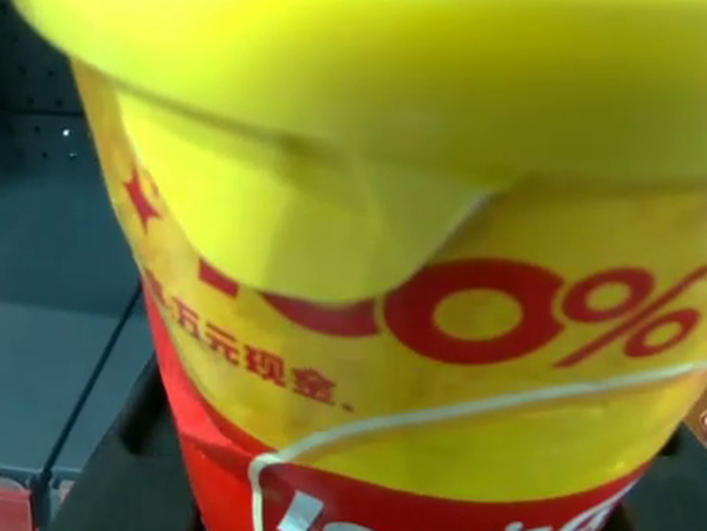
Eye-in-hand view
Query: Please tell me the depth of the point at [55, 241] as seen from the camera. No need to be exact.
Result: I'd estimate 429 mm.
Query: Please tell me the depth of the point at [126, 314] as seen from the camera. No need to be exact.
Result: 382 mm.
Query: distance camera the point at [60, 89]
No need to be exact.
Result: I'd say 451 mm.
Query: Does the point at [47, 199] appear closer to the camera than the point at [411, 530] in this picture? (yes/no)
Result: No
